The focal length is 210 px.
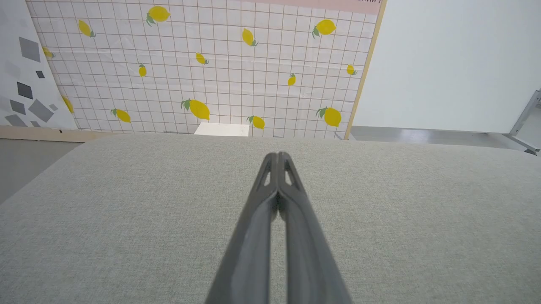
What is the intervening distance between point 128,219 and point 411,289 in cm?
30.8

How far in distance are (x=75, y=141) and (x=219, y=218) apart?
115.5cm

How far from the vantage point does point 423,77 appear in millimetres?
1024

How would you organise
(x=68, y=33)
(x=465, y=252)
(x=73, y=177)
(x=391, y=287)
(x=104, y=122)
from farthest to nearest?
1. (x=104, y=122)
2. (x=68, y=33)
3. (x=73, y=177)
4. (x=465, y=252)
5. (x=391, y=287)

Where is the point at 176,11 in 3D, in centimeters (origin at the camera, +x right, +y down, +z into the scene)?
(-32.3, -46.7, 70.8)

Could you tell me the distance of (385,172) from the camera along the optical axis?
1.118ft

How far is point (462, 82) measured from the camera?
1044mm

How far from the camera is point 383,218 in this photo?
0.844 feet

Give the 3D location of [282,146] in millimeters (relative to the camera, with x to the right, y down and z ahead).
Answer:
(25, 2, 400)

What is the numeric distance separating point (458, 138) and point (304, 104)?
3.538ft

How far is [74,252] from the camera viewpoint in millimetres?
201

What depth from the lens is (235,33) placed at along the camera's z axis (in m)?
0.753

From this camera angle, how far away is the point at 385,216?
260 millimetres

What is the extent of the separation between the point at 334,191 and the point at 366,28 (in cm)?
73.3

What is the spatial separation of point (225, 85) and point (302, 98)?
12.99 inches

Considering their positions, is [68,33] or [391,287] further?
[68,33]

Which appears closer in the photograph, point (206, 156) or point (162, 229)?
point (162, 229)

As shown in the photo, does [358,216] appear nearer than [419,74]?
Yes

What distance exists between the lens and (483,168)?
1.243ft

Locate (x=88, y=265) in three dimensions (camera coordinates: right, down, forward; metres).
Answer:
(-0.174, 0.117, 0.191)

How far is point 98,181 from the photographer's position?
29.8 centimetres

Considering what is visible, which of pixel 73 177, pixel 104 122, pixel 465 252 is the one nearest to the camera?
pixel 465 252

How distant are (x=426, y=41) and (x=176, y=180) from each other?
47.14 inches
